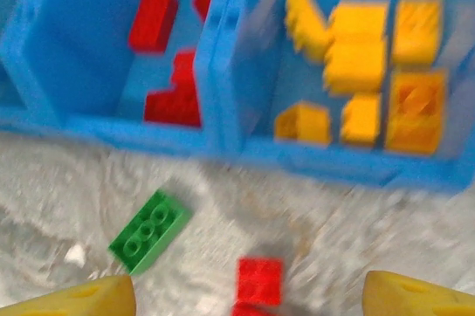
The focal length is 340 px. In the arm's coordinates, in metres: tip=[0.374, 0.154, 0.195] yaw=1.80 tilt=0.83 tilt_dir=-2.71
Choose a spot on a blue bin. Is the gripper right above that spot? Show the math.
Blue bin: at (260, 78)
Going straight down, the gripper lands at: (301, 290)
Offset right in the image ≈ -0.013 m
Offset up in the image ≈ 0.146 m
Image right, in the arm's axes = (cos(yaw), sin(yaw)) = (cos(1.80), sin(1.80)) = (-0.227, 0.974)
Image up, in the arm's axes = (-sin(yaw), cos(yaw)) = (-0.974, -0.227)
Move = offset right · image right + offset up · image up = -0.013 · (-0.227, 0.974) + 0.146 · (-0.974, -0.227) = (-0.139, -0.046) m
Target = tip + move = (0.374, 0.154) + (-0.139, -0.046) = (0.235, 0.108) m
Distance to move = √((-0.139)² + (-0.046)²) = 0.146 m
Lined up (within 0.02 m)? 0.146 ≥ 0.02, so no
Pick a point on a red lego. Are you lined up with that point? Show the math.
Red lego: at (155, 14)
Going straight down, the gripper lands at: (301, 290)
Offset right in the image ≈ -0.119 m
Offset up in the image ≈ 0.257 m
Image right, in the arm's axes = (cos(yaw), sin(yaw)) = (cos(1.80), sin(1.80)) = (-0.227, 0.974)
Image up, in the arm's axes = (-sin(yaw), cos(yaw)) = (-0.974, -0.227)
Move = offset right · image right + offset up · image up = -0.119 · (-0.227, 0.974) + 0.257 · (-0.974, -0.227) = (-0.223, -0.174) m
Target = tip + move = (0.374, 0.154) + (-0.223, -0.174) = (0.151, -0.020) m
Distance to move = √((-0.223)² + (-0.174)²) = 0.283 m
Lined up (within 0.02 m)? 0.283 ≥ 0.02, so no
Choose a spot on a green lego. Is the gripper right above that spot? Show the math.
Green lego: at (146, 237)
Going straight down, the gripper lands at: (301, 290)
Offset right in the image ≈ -0.118 m
Offset up in the image ≈ 0.042 m
Image right, in the arm's axes = (cos(yaw), sin(yaw)) = (cos(1.80), sin(1.80)) = (-0.227, 0.974)
Image up, in the arm's axes = (-sin(yaw), cos(yaw)) = (-0.974, -0.227)
Move = offset right · image right + offset up · image up = -0.118 · (-0.227, 0.974) + 0.042 · (-0.974, -0.227) = (-0.014, -0.124) m
Target = tip + move = (0.374, 0.154) + (-0.014, -0.124) = (0.360, 0.030) m
Distance to move = √((-0.014)² + (-0.124)²) = 0.125 m
Lined up (within 0.02 m)? 0.125 ≥ 0.02, so no
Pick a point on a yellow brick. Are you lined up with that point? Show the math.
Yellow brick: at (420, 12)
Going straight down, the gripper lands at: (301, 290)
Offset right in the image ≈ 0.114 m
Offset up in the image ≈ 0.206 m
Image right, in the arm's axes = (cos(yaw), sin(yaw)) = (cos(1.80), sin(1.80)) = (-0.227, 0.974)
Image up, in the arm's axes = (-sin(yaw), cos(yaw)) = (-0.974, -0.227)
Move = offset right · image right + offset up · image up = 0.114 · (-0.227, 0.974) + 0.206 · (-0.974, -0.227) = (-0.227, 0.064) m
Target = tip + move = (0.374, 0.154) + (-0.227, 0.064) = (0.147, 0.218) m
Distance to move = √((-0.227)² + 0.064²) = 0.236 m
Lined up (within 0.02 m)? 0.236 ≥ 0.02, so no
